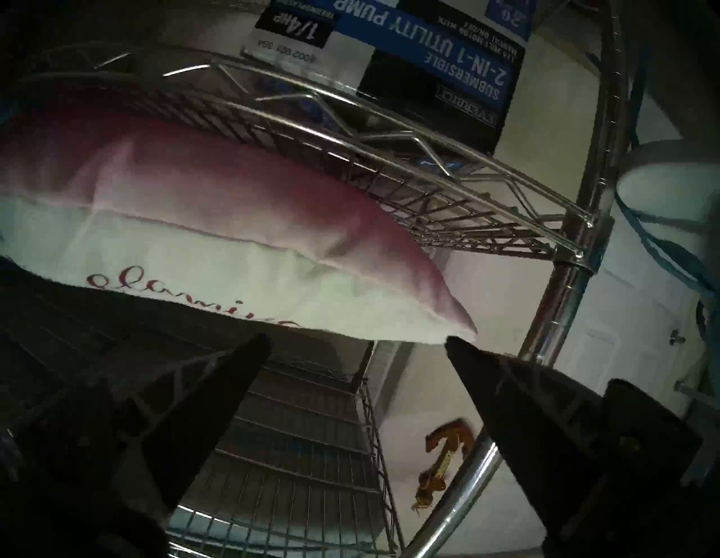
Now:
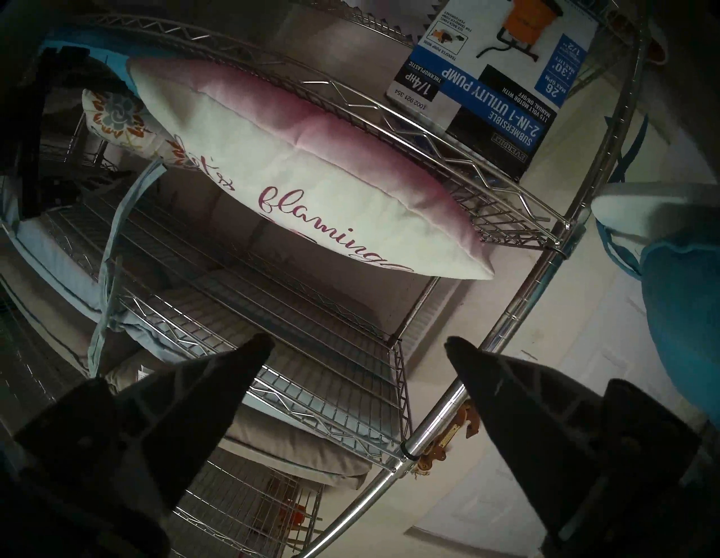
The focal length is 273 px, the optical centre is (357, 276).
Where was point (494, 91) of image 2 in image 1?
[426, 23]
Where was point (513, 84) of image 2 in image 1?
[452, 11]
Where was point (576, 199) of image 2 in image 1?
[588, 174]
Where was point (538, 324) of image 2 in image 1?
[515, 320]
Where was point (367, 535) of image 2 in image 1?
out of view
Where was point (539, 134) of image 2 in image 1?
[507, 81]
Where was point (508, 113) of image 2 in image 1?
[455, 53]
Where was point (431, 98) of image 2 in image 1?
[322, 43]
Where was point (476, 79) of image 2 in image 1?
[393, 7]
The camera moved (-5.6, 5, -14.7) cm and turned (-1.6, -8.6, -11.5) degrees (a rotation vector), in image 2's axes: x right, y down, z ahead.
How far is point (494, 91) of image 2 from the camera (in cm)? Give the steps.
Same point in image 1: (426, 23)
Lens distortion: too large to triangulate
Estimated depth ≈ 30.5 cm
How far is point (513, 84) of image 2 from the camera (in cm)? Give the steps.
Same point in image 1: (452, 11)
Lens distortion: too large to triangulate
Estimated depth ≈ 30.1 cm
